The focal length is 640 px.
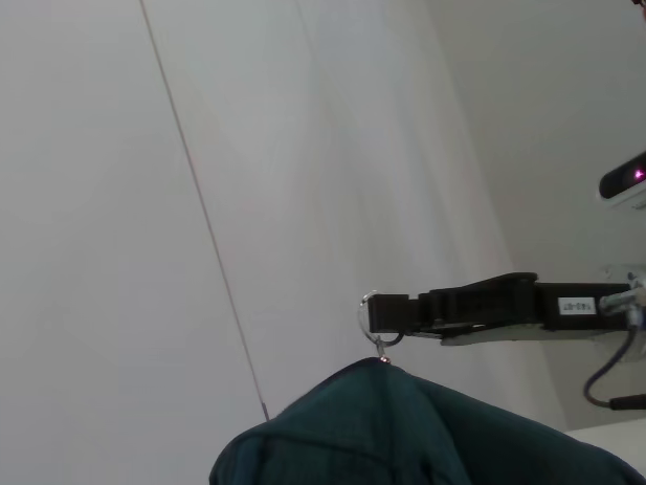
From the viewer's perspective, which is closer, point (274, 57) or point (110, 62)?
point (110, 62)

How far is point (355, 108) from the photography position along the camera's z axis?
1048mm

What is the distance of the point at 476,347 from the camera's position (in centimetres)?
117.5

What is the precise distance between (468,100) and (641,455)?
1128 mm

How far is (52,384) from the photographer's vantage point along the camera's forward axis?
0.461 m

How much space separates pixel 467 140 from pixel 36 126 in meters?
1.186

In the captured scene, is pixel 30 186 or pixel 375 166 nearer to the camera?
pixel 30 186

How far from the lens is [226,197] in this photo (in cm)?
69.5

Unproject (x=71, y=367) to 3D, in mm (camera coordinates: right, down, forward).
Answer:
(-189, 94, 479)

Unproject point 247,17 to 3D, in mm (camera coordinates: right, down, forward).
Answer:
(-100, -298, 850)

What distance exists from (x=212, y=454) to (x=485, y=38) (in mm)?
1292

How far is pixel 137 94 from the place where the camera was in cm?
62.9

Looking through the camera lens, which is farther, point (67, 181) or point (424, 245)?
point (424, 245)

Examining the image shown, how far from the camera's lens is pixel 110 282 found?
1.744 feet

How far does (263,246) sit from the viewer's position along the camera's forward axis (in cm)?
72.5

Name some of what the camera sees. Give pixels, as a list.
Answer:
- bag (403, 445)

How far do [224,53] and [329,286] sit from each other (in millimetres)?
315

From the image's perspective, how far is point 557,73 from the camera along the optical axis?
149.3 cm
